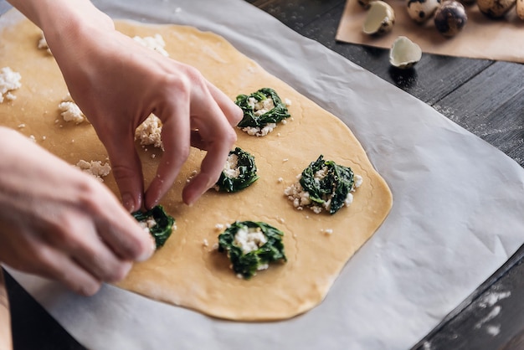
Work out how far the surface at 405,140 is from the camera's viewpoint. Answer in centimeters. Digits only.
61.7
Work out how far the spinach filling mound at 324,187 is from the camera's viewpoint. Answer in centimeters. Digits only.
58.1
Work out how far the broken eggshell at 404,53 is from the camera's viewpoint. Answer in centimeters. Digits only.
67.5
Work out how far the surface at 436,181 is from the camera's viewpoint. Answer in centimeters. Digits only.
59.2
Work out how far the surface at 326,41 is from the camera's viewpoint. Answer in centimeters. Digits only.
69.7
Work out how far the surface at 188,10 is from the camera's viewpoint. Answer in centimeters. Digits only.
72.1
